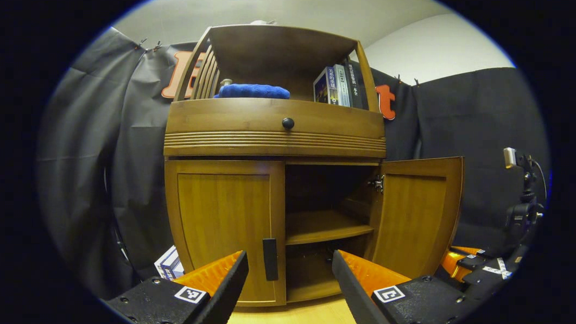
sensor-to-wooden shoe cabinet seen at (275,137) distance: 0.342 meters
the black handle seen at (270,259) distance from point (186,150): 0.316 meters
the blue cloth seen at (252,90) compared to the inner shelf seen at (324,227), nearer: the blue cloth
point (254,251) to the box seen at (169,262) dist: 0.265 meters
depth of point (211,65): 0.568 meters
